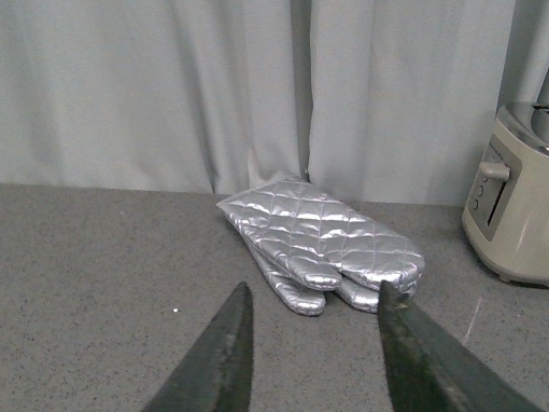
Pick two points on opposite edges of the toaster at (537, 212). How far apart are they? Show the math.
Physical size ≈ 22.0 cm
Edges: (537, 105), (537, 283)
Size in pixels = 283 − 105 = 178 px
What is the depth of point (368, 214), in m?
0.67
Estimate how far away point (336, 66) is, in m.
0.57
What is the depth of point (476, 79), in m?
0.58
